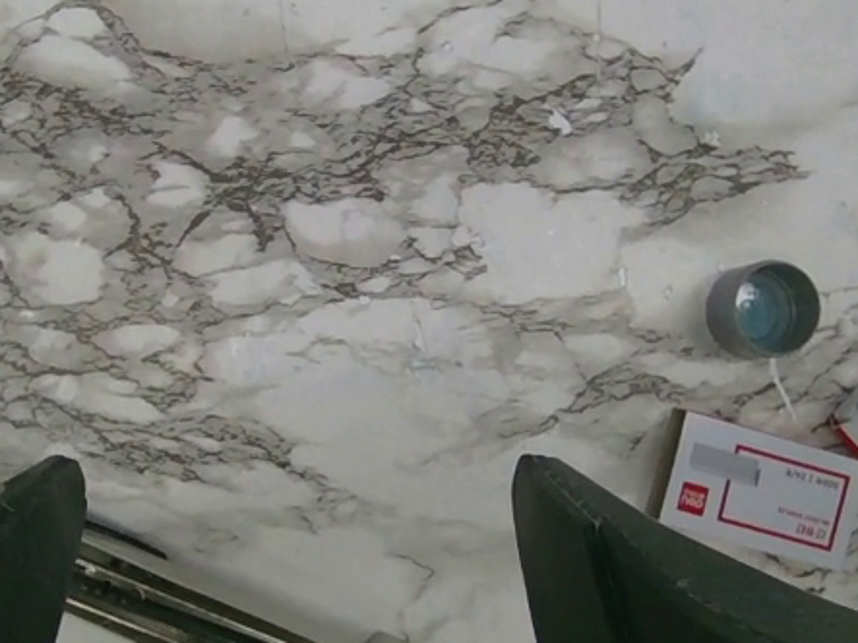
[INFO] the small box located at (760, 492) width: 4 cm
